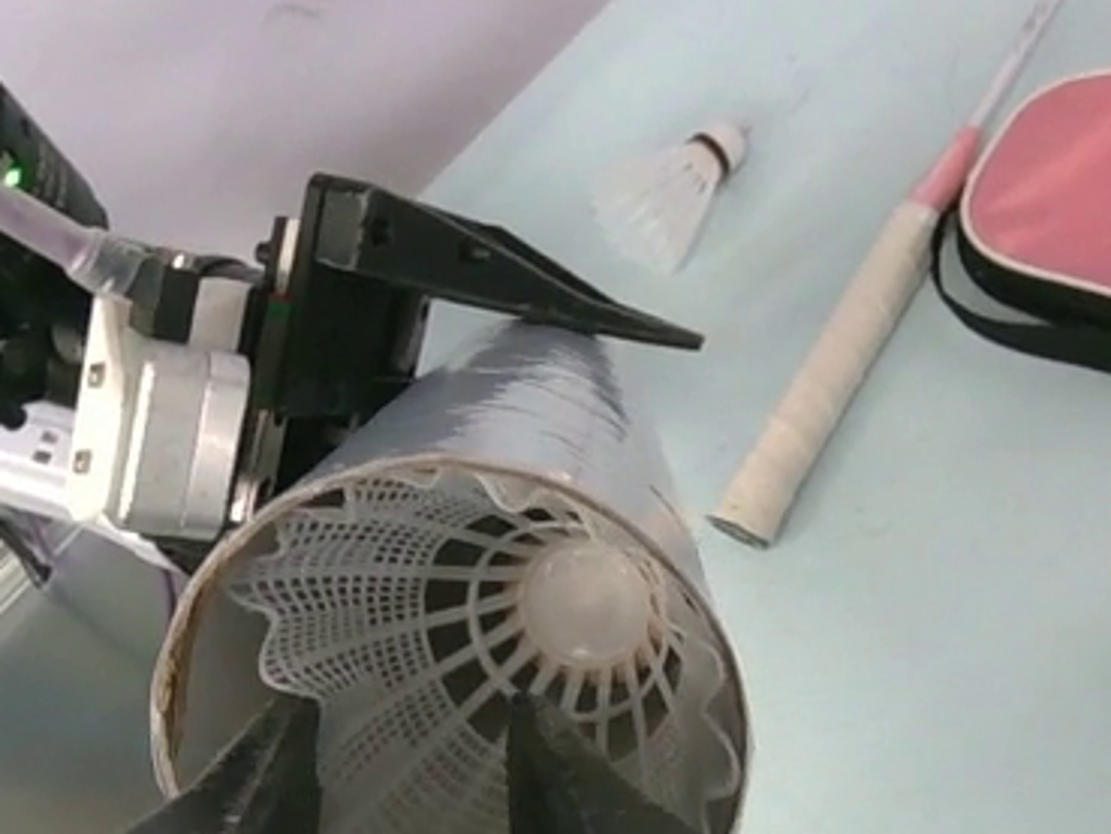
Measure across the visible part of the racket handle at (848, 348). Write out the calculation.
True size ~ 16.4 cm
Opposite edges: (735, 537), (932, 209)
Size in pixels = sqrt((932 - 735)**2 + (537 - 209)**2) = 383 px
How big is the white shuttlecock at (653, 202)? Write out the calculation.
True size ~ 6.7 cm
Opposite edges: (626, 253), (692, 135)
Size in pixels = sqrt((692 - 626)**2 + (253 - 135)**2) = 135 px
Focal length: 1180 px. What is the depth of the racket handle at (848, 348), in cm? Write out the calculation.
Depth = focal length * true size / size in pixels = 1180 * 16.4 / 383 = 50.5 cm
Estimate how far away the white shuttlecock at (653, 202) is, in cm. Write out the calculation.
Depth = focal length * true size / size in pixels = 1180 * 6.7 / 135 = 58.6 cm
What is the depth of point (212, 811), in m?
0.100
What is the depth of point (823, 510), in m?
0.508
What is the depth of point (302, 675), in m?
0.140
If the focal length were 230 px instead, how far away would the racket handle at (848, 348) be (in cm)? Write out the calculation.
Depth = focal length * true size / size in pixels = 230 * 16.4 / 383 = 9.8 cm
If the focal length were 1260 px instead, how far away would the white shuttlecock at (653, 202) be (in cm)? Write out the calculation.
Depth = focal length * true size / size in pixels = 1260 * 6.7 / 135 = 62.5 cm
